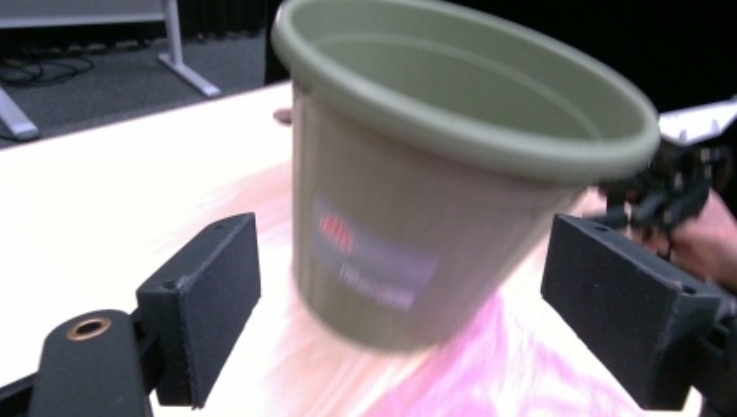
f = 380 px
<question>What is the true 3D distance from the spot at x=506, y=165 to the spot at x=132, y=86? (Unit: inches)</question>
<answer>Approximately 82.3 in.</answer>
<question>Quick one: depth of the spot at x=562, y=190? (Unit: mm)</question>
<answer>Approximately 166 mm.</answer>
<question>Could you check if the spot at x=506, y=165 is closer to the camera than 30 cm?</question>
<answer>Yes.</answer>
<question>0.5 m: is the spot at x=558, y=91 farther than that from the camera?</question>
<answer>No.</answer>
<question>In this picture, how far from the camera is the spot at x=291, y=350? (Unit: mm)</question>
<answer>Approximately 268 mm.</answer>
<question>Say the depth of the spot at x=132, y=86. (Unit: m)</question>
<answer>Approximately 1.780 m.</answer>
